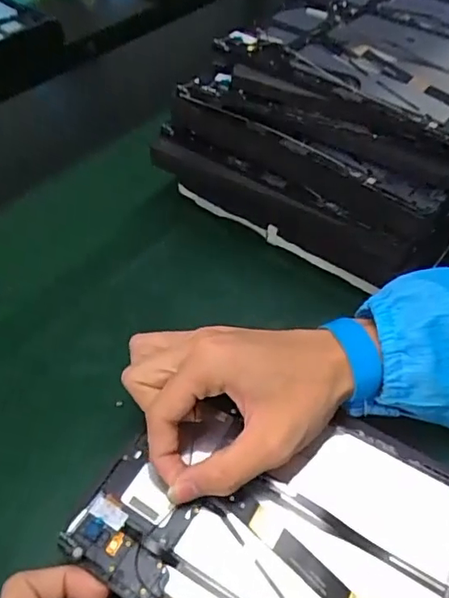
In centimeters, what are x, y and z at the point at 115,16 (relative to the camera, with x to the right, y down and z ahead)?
(-28.5, -73.7, 138.0)

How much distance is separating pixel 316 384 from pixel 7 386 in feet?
0.799

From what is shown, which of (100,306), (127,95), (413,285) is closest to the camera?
(413,285)

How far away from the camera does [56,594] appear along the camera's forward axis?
292 millimetres

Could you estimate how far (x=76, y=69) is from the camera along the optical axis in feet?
2.295

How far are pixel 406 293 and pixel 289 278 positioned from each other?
14.1cm

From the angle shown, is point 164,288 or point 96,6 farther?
point 96,6

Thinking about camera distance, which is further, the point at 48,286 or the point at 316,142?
the point at 48,286

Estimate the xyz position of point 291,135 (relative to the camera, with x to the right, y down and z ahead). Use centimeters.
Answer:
(5.1, -12.5, 40.6)

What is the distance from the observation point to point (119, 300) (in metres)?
0.455

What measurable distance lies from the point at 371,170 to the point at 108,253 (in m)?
0.234

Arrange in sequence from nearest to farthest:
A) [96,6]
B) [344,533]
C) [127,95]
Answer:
[344,533] < [127,95] < [96,6]

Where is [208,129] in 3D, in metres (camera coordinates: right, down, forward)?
(-0.013, -0.143, 0.447)

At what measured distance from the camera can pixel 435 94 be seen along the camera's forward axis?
0.387m

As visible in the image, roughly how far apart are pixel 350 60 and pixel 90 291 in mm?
283

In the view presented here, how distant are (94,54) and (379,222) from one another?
52.0cm

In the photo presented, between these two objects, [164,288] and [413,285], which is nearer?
[413,285]

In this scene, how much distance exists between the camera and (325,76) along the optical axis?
400 millimetres

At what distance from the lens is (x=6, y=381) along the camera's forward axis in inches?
16.58

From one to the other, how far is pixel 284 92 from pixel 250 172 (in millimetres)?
70

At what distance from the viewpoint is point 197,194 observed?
0.506 metres

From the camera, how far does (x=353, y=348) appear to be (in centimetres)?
33.6

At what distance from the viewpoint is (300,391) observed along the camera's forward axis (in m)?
0.313
